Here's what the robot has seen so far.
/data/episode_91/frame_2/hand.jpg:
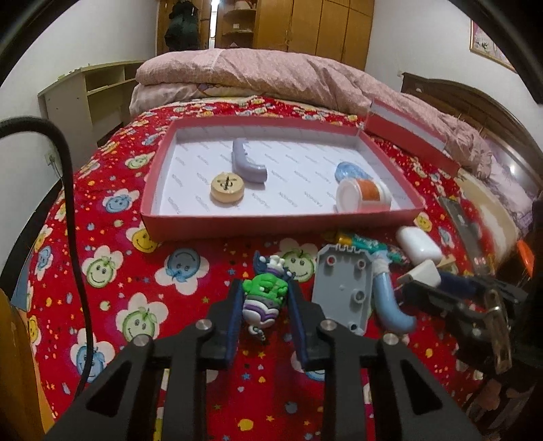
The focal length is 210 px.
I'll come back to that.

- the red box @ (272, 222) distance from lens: 14.9 cm
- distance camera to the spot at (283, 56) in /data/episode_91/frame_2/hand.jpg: 60.6 cm
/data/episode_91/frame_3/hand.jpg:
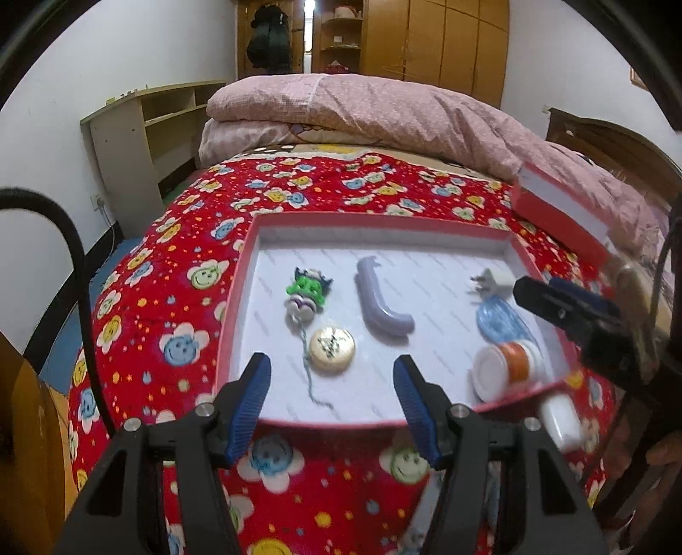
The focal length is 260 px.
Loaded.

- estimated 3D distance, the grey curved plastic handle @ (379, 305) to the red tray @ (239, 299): 10.2 cm
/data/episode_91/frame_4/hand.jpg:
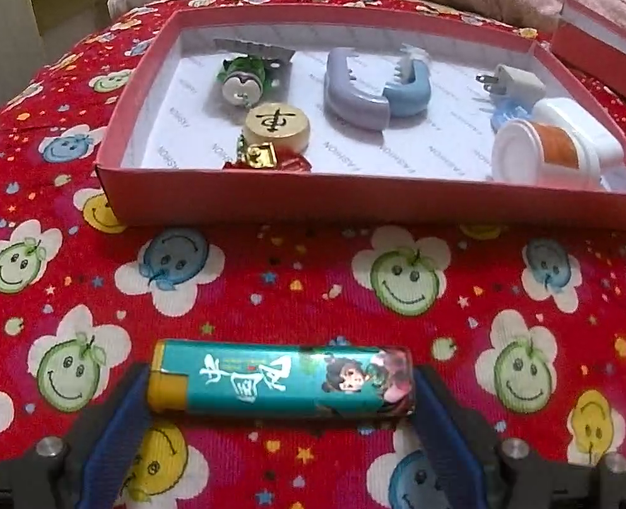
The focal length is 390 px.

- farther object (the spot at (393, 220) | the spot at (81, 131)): the spot at (81, 131)
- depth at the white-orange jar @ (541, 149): 13.8 cm
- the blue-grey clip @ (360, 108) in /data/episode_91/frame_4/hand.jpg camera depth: 18.1 cm
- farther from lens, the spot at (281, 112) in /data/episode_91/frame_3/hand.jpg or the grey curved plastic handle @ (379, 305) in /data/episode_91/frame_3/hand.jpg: the spot at (281, 112) in /data/episode_91/frame_3/hand.jpg
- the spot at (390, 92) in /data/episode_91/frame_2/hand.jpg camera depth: 60.9 cm
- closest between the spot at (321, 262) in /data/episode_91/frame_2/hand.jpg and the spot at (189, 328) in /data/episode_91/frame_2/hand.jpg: the spot at (189, 328) in /data/episode_91/frame_2/hand.jpg
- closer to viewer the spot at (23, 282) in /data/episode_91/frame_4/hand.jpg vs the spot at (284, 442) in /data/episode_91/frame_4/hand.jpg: the spot at (284, 442) in /data/episode_91/frame_4/hand.jpg
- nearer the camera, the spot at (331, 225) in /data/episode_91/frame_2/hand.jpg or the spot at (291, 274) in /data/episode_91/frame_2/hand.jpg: the spot at (291, 274) in /data/episode_91/frame_2/hand.jpg
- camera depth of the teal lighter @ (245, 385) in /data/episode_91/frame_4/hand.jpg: 10.5 cm
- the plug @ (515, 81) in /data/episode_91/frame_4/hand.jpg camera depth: 20.2 cm
